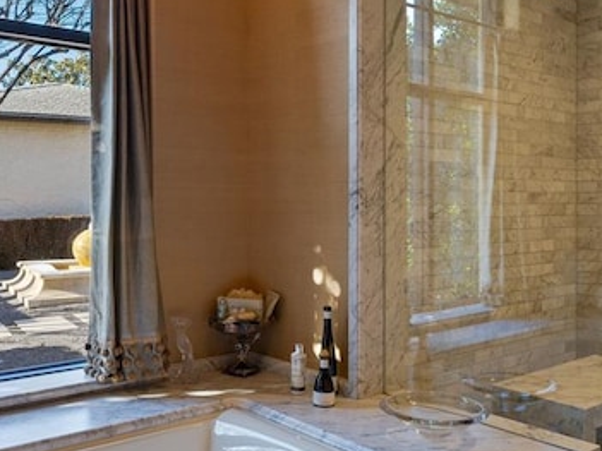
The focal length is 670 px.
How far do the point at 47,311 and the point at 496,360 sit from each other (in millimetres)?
1776

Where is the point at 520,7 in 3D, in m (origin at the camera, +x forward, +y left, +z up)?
(2.77, -0.89, 0.88)

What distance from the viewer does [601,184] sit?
9.16 feet

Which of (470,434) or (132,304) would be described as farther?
(132,304)

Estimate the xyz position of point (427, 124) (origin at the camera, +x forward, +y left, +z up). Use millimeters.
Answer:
(2683, -497, 400)

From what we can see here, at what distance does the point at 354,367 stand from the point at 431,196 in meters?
0.74

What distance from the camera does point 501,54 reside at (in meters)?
2.77

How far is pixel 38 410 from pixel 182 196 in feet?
3.25

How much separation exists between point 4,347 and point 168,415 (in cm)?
75

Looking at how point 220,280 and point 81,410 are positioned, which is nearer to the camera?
point 81,410

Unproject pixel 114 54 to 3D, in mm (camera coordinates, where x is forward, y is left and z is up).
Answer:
(2521, 716, 656)

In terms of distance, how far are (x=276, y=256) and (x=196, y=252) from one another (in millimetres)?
342

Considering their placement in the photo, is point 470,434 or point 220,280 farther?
point 220,280

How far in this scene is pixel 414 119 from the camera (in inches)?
103

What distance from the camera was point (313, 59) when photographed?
8.72ft

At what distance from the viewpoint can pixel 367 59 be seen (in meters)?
2.49

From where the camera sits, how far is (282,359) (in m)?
2.85

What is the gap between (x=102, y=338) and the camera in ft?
8.33

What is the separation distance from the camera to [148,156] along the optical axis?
2.61m

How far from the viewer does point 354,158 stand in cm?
249

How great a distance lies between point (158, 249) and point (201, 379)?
565 millimetres
